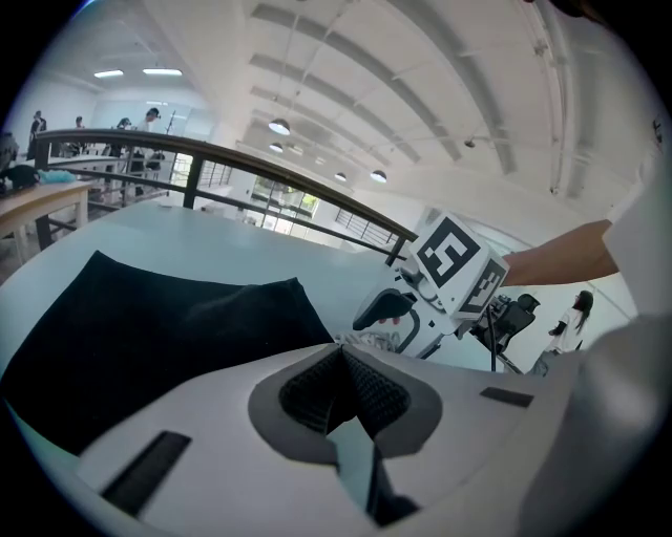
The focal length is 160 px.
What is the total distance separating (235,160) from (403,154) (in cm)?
569.3

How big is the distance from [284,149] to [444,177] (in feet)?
19.436

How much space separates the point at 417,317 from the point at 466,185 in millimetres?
5421

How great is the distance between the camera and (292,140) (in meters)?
5.101

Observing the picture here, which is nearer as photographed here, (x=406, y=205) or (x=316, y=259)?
(x=316, y=259)

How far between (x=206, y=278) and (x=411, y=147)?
591.0 cm

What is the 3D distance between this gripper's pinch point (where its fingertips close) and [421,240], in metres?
0.125

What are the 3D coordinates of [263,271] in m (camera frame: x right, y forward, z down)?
(-0.170, 0.336, 0.012)

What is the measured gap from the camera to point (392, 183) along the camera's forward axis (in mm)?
5499

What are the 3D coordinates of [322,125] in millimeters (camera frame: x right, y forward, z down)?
(-530, 4219, -4658)

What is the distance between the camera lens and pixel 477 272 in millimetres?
101

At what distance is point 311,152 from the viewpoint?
564.2cm

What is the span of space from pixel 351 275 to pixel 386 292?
0.337m

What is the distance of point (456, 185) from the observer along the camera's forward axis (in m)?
3.754

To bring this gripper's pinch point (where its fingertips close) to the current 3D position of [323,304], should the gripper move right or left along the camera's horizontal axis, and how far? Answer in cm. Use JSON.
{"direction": "left", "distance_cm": 3.9}

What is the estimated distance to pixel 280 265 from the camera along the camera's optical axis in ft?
1.303

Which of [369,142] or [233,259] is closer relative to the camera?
[233,259]

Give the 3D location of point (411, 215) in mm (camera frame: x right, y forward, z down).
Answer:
(2389, 4875, -1676)

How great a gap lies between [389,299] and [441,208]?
17.082 feet

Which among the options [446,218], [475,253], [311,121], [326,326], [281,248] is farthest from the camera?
[311,121]

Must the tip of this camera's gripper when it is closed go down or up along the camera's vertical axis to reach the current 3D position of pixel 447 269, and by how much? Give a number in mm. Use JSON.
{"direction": "up", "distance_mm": 51}

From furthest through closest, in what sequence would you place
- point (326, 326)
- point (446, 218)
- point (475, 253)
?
point (326, 326) > point (446, 218) > point (475, 253)

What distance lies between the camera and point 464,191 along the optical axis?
11.708ft

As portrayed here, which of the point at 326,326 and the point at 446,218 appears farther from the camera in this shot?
the point at 326,326

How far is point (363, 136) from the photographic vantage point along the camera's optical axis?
4.465 m

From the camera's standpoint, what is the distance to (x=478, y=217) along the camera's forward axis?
3298 millimetres

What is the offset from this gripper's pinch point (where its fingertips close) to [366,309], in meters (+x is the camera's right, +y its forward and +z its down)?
(0.034, 0.122, 0.013)
